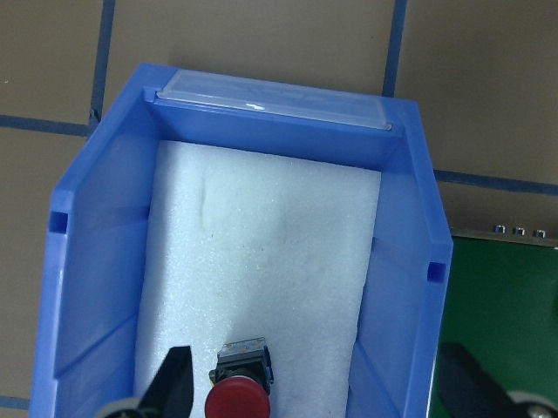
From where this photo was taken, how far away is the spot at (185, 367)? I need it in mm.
I'd say 136mm.
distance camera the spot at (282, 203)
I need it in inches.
Maybe 12.1in.
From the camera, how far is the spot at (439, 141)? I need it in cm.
Close to 33.8cm.
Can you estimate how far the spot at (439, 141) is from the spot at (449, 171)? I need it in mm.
I get 26mm.
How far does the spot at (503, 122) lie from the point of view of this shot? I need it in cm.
Close to 33.8cm.
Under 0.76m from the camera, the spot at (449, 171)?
yes
